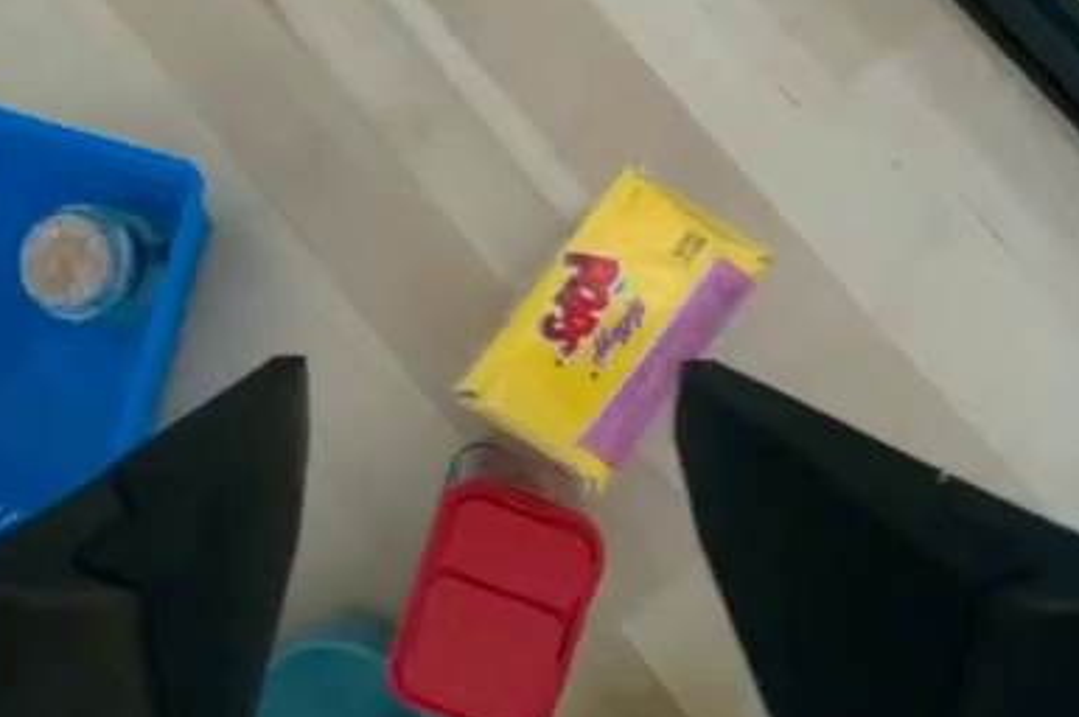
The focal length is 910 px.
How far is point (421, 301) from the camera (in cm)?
34.0
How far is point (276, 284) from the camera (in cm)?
34.5
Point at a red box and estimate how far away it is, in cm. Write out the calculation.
Position in the image: (511, 567)
Edges: (416, 584), (579, 636)
Apparent size = sqrt((579 - 416)^2 + (636 - 584)^2) = 171 px
Actual size: about 4.7 cm
Distance from the camera = focal length * actual size / apparent size = 910 * 4.7 / 171 = 25.0 cm
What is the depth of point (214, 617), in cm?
7.2
